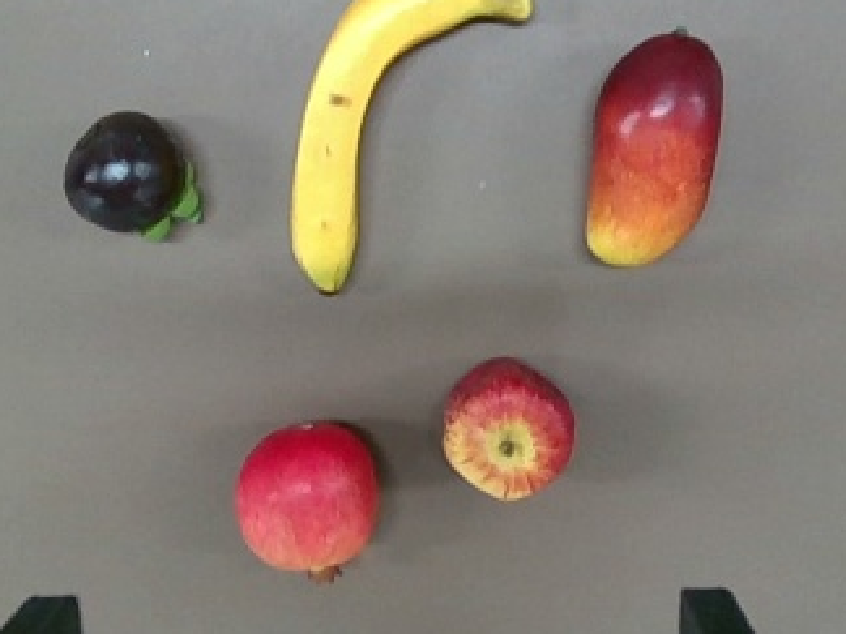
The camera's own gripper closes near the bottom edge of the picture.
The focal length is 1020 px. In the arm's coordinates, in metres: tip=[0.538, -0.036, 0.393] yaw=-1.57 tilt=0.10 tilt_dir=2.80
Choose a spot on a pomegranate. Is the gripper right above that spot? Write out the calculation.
Pomegranate: at (312, 497)
Spot straight below the gripper: (456, 217)
Error right in the image: about -0.075 m
Error up in the image: about -0.135 m
Image right, in the arm's axes = (cos(yaw), sin(yaw)) = (cos(-1.57), sin(-1.57)) = (0.001, -1.000)
Image up, in the arm's axes = (-sin(yaw), cos(yaw)) = (1.000, 0.001)
Move = error right * image right + error up * image up = -0.075 * (0.001, -1.000) + (-0.135) * (1.000, 0.001) = (-0.135, 0.075) m
New position = tip + move = (0.538, -0.036) + (-0.135, 0.075) = (0.403, 0.039) m
Length of the move = sqrt((-0.135)^2 + 0.075^2) = 0.154 m
Lined up (within 0.02 m)? 0.154 >= 0.02, so no
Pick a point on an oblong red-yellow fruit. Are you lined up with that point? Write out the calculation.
Oblong red-yellow fruit: at (654, 150)
Spot straight below the gripper: (456, 217)
Error right in the image: about 0.099 m
Error up in the image: about 0.041 m
Image right, in the arm's axes = (cos(yaw), sin(yaw)) = (cos(-1.57), sin(-1.57)) = (0.001, -1.000)
Image up, in the arm's axes = (-sin(yaw), cos(yaw)) = (1.000, 0.001)
Move = error right * image right + error up * image up = 0.099 * (0.001, -1.000) + 0.041 * (1.000, 0.001) = (0.041, -0.099) m
New position = tip + move = (0.538, -0.036) + (0.041, -0.099) = (0.579, -0.135) m
Length of the move = sqrt(0.041^2 + (-0.099)^2) = 0.107 m
Lined up (within 0.02 m)? 0.107 >= 0.02, so no
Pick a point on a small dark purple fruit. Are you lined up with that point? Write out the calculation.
Small dark purple fruit: at (126, 173)
Spot straight below the gripper: (456, 217)
Error right in the image: about -0.162 m
Error up in the image: about 0.033 m
Image right, in the arm's axes = (cos(yaw), sin(yaw)) = (cos(-1.57), sin(-1.57)) = (0.001, -1.000)
Image up, in the arm's axes = (-sin(yaw), cos(yaw)) = (1.000, 0.001)
Move = error right * image right + error up * image up = -0.162 * (0.001, -1.000) + 0.033 * (1.000, 0.001) = (0.033, 0.162) m
New position = tip + move = (0.538, -0.036) + (0.033, 0.162) = (0.571, 0.126) m
Length of the move = sqrt(0.033^2 + 0.162^2) = 0.165 m
Lined up (within 0.02 m)? 0.165 >= 0.02, so no
